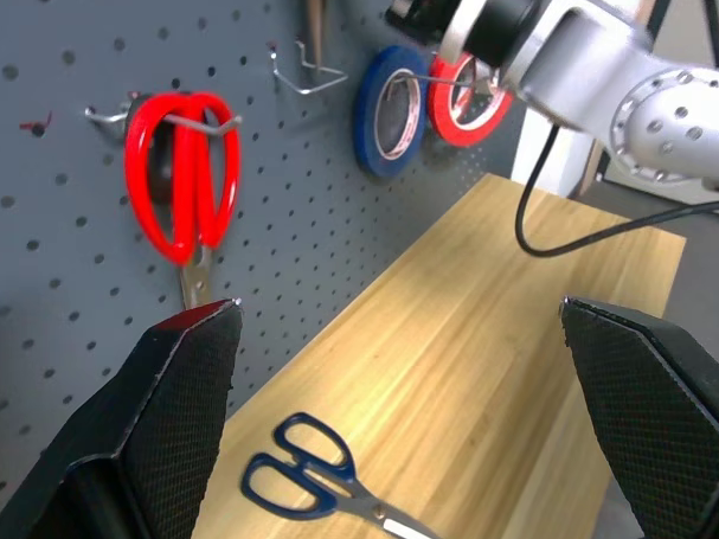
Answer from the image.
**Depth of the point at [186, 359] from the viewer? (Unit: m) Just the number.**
0.075

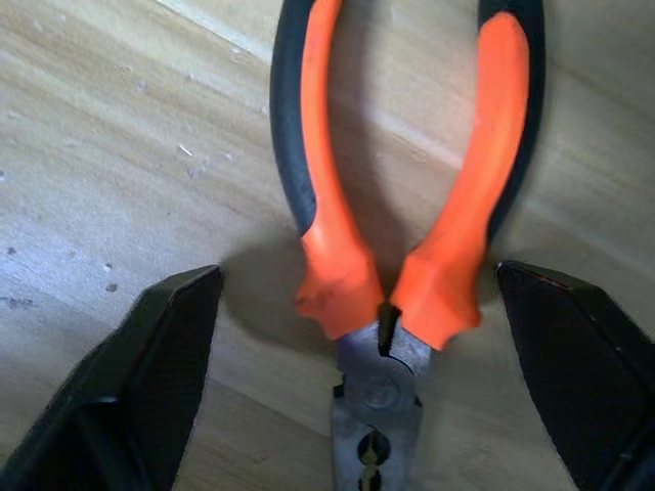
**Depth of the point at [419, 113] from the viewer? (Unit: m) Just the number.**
0.097

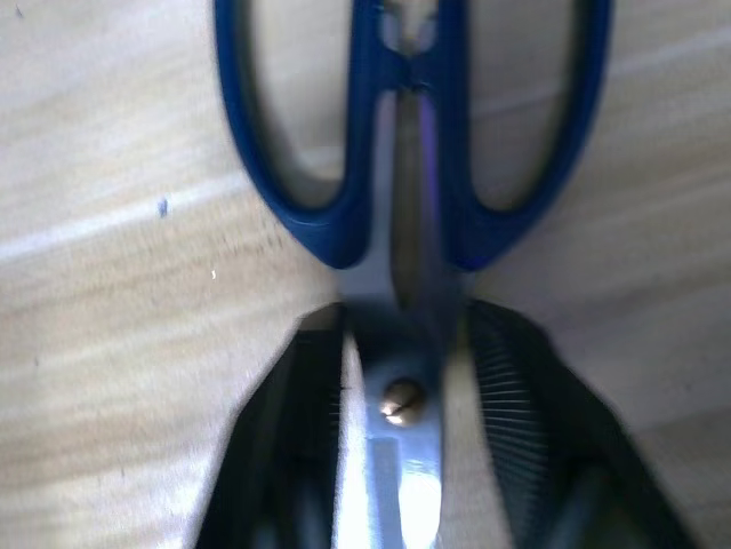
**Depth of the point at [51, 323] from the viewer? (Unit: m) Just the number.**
0.116

